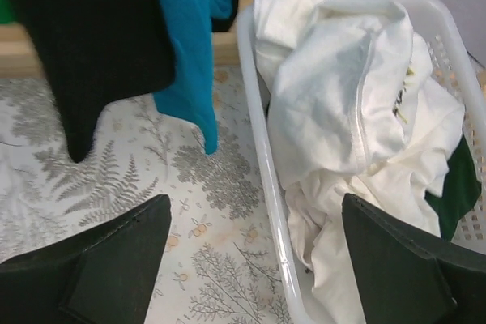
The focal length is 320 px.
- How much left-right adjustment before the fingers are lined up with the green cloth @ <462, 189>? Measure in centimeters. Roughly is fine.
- Close to 22cm right.
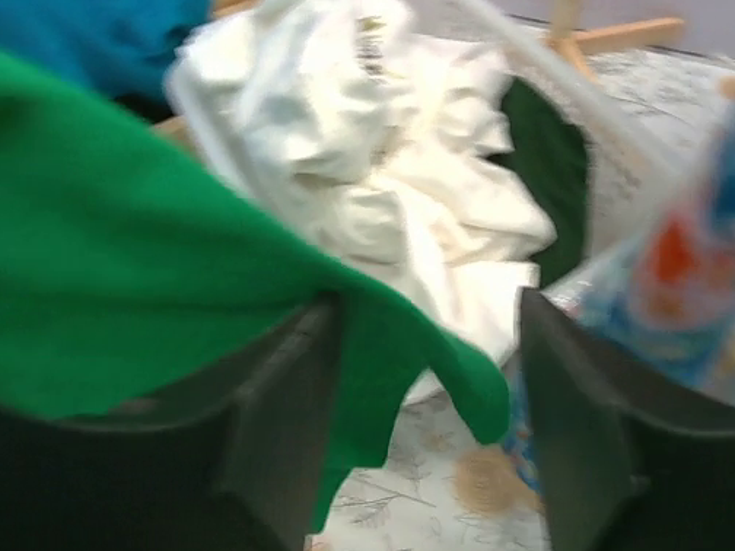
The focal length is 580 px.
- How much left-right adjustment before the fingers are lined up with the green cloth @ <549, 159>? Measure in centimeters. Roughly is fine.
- Close to 8cm right.
